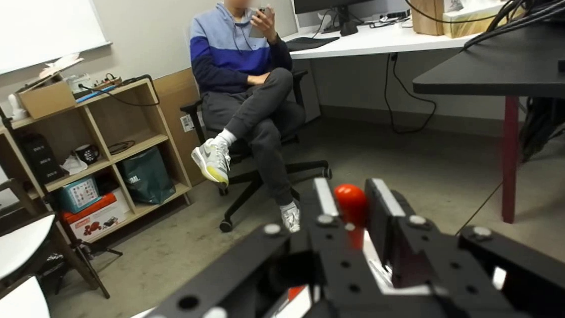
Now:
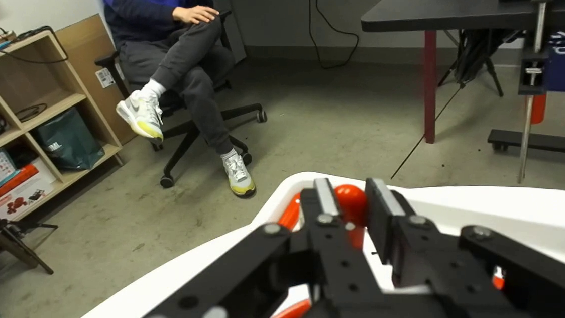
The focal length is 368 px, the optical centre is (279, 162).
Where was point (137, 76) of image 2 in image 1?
[215, 124]
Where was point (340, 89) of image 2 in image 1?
[411, 154]
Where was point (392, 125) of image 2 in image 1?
[465, 198]
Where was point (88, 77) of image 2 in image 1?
[173, 121]
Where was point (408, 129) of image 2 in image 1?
[483, 205]
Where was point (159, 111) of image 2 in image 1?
[228, 158]
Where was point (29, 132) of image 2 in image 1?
[116, 164]
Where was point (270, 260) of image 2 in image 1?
on the gripper
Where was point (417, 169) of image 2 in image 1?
hidden
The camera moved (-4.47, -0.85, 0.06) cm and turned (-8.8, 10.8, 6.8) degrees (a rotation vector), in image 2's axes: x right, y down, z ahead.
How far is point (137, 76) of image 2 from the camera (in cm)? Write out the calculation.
In image 1: (215, 124)
Lens distortion: small
With the camera's turn undone = (215, 124) rotated by (8.8, -10.8, -6.8) degrees = (129, 75)
Shift in x = 129 - 137 = -8 px, too small to triangulate
Estimated depth: about 167.7 cm
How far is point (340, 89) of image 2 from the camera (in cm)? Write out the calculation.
In image 1: (411, 154)
Lens distortion: small
With the camera's turn undone = (411, 154) rotated by (8.8, -10.8, -6.8) degrees = (333, 87)
Shift in x = 333 - 340 = -7 px, too small to triangulate
Estimated depth: about 235.1 cm
